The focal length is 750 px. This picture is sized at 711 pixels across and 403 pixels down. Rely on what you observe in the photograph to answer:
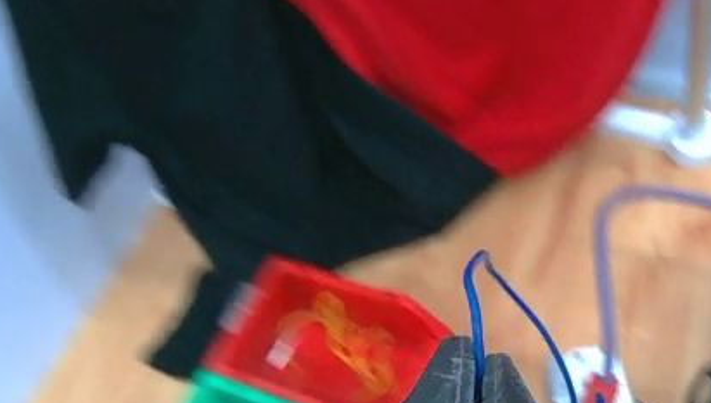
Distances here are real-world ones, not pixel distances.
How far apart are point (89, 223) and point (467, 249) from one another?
390 millimetres

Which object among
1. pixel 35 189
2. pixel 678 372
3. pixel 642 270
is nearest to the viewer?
pixel 678 372

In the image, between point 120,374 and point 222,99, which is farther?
point 120,374

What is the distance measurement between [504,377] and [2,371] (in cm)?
74.2

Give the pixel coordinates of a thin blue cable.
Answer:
(474, 305)

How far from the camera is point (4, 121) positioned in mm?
716

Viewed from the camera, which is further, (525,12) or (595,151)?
(595,151)

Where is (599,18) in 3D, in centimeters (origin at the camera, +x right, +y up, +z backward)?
(22.1, 16.6, -66.5)

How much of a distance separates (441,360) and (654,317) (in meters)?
0.588

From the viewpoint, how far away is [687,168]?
739mm

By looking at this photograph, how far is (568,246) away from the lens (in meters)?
0.724

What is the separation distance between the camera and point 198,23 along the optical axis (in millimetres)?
631

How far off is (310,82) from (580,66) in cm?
25.2

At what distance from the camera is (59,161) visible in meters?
0.626

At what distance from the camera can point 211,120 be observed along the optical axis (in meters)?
0.670

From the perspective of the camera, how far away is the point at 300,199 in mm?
743

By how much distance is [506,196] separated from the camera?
77.9cm

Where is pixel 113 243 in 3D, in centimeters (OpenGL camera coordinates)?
(-25.5, -4.7, -85.4)
